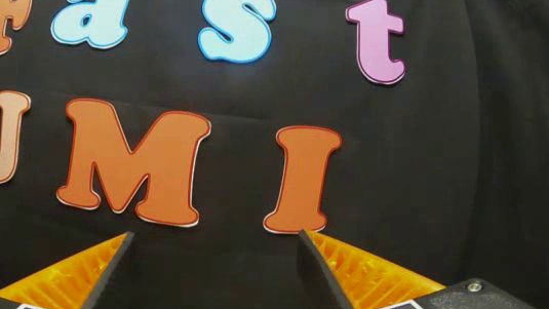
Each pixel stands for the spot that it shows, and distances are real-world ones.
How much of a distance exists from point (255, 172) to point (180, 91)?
28.3cm

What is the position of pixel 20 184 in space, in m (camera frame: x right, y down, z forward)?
(-0.631, 0.124, 0.657)

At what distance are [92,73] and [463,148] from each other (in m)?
1.068

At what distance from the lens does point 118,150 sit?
2.340 feet

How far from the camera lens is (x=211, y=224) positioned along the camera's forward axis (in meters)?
0.762

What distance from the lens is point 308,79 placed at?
0.808 metres

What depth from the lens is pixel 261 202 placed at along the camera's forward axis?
78.4 cm

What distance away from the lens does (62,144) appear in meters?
0.681

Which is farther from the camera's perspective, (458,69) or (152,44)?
(458,69)

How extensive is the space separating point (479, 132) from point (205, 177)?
83.8 cm

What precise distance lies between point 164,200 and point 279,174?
28.0cm

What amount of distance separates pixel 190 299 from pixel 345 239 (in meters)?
0.423

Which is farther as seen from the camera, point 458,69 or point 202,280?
point 458,69

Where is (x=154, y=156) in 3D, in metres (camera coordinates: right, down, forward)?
(-0.276, 0.012, 0.732)

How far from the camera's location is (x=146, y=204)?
28.77 inches

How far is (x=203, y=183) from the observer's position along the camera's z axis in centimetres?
75.6

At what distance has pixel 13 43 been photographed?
0.636m

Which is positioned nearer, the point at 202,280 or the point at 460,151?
the point at 202,280

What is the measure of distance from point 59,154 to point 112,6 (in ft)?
1.501

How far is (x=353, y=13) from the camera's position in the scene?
846 millimetres

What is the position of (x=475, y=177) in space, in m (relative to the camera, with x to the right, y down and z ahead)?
(0.633, 0.114, 0.899)
